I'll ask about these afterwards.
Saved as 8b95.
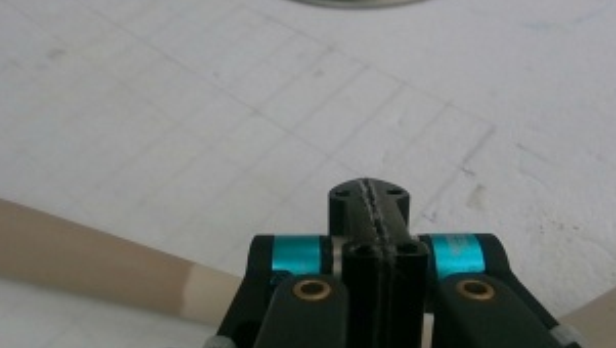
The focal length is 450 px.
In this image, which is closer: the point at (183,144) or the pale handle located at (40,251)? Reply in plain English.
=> It's the pale handle located at (40,251).
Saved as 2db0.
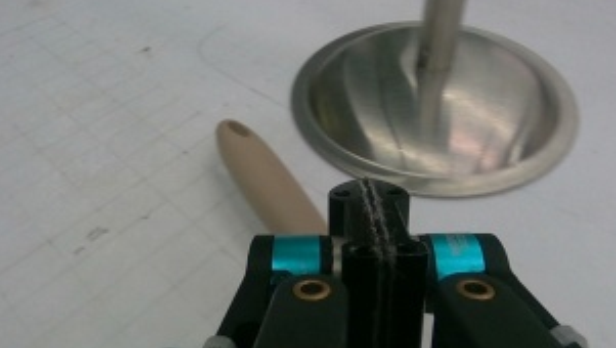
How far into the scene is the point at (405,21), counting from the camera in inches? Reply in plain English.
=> Its depth is about 11.5 inches.
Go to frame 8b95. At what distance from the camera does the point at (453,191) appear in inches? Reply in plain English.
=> I'd say 5.8 inches.
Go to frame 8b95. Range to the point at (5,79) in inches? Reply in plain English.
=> It's 8.2 inches away.
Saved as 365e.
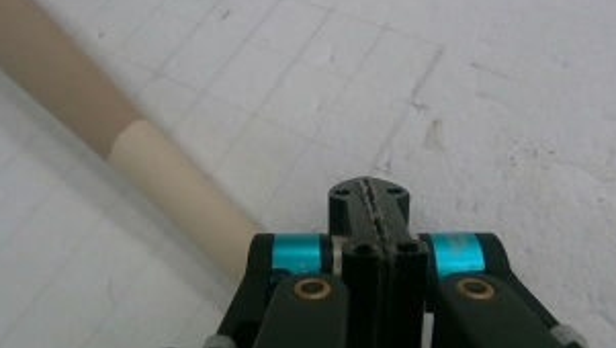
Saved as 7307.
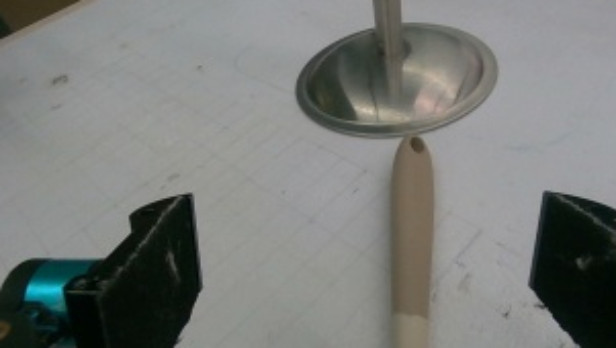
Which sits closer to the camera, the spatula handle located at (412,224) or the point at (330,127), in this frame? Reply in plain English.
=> That's the spatula handle located at (412,224).
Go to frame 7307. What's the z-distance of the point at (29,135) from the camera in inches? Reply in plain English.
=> Close to 15.3 inches.
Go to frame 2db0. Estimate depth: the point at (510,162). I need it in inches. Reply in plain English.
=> About 7.7 inches from the camera.
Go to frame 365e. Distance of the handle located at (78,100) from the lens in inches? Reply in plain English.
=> Approximately 5.0 inches.
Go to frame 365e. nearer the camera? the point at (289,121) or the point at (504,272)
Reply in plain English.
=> The point at (504,272) sits closer.
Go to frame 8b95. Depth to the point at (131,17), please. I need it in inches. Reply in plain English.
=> About 9.0 inches.
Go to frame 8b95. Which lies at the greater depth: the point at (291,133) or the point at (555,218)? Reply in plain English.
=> The point at (291,133) is further away.
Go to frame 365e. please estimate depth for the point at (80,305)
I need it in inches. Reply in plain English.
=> Roughly 4.3 inches from the viewpoint.
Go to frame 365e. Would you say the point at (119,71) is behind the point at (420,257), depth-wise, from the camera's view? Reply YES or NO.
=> YES
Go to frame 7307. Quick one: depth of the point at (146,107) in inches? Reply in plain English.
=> That's 14.9 inches.
